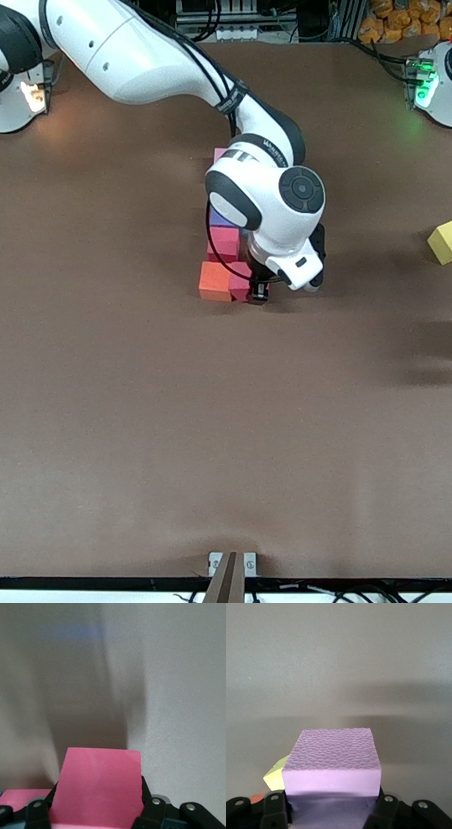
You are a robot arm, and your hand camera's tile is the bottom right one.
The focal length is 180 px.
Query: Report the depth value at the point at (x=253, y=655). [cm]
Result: The distance between the lens and the point at (x=253, y=655) is 27.7 cm.
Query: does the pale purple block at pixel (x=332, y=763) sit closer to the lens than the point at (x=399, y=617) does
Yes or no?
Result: Yes.
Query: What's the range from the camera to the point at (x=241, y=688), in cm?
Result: The point at (x=241, y=688) is at a depth of 28.8 cm.
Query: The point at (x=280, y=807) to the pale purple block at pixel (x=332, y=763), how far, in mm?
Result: Taking depth into account, the point at (x=280, y=807) and the pale purple block at pixel (x=332, y=763) are 37 mm apart.
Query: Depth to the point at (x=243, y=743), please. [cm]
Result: From the lens, the point at (x=243, y=743) is about 30.7 cm away.
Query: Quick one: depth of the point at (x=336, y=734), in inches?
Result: Looking through the camera, the point at (x=336, y=734) is about 5.8 in away.
